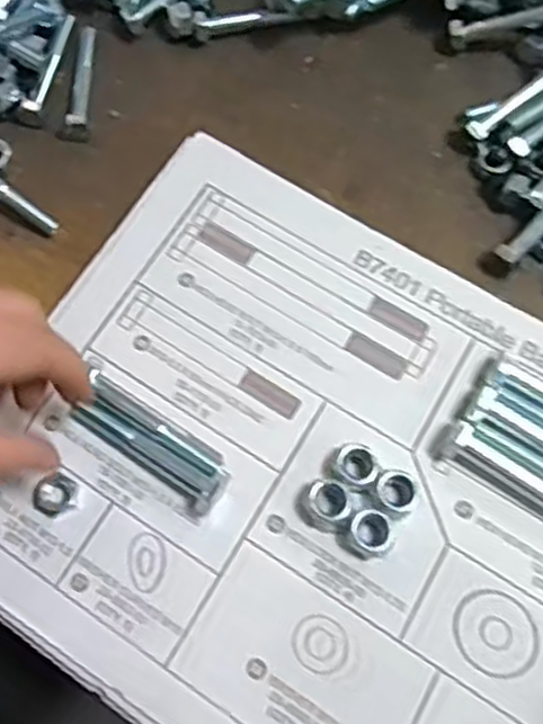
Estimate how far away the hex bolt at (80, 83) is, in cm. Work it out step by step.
Opposite edges: (93, 27), (72, 140)
Physical size ≈ 6.3 cm
Size in pixels = √((93 − 72)² + (140 − 27)²) = 115 px
Focal length ≈ 820 px
Distance from the camera = focal length × physical size ÷ size in pixels = 820 × 6.3 ÷ 115 = 44.9 cm
